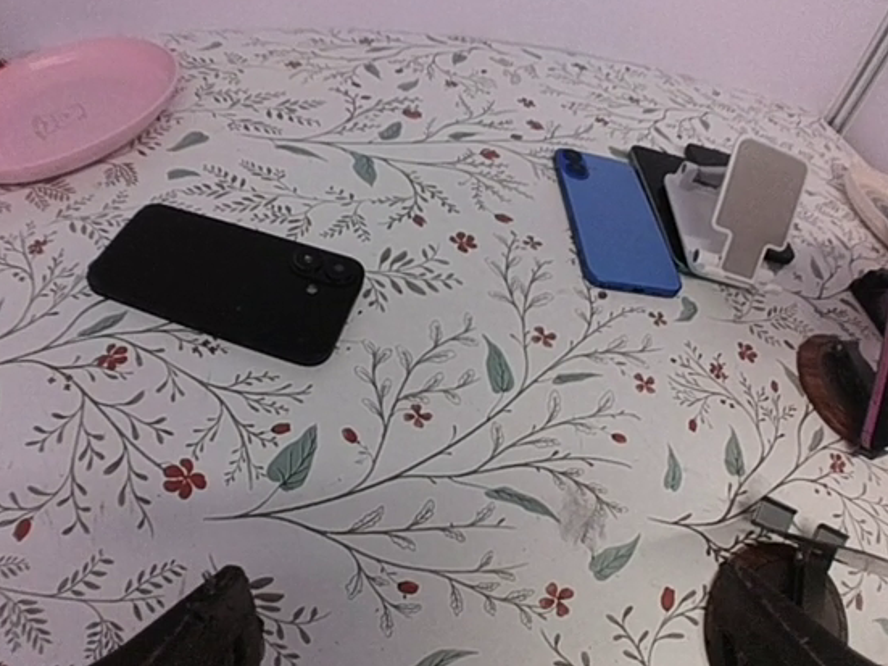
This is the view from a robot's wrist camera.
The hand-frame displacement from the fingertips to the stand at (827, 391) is 0.229 m to the right, 0.089 m down and 0.207 m forward.
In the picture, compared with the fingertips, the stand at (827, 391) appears higher.
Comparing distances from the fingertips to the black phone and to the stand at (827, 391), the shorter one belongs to the black phone.
